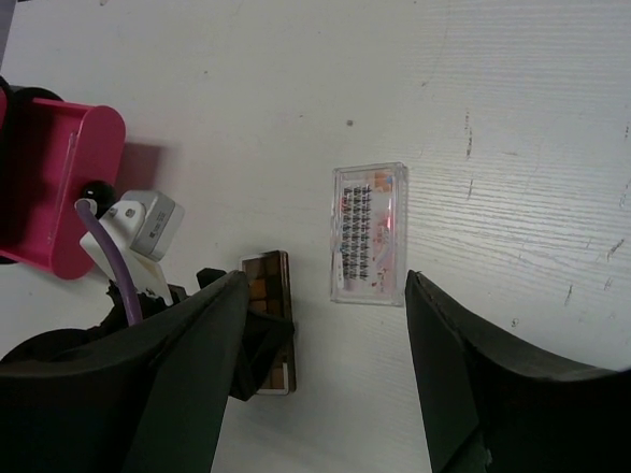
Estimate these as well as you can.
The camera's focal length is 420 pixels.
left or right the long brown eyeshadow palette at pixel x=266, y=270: Left.
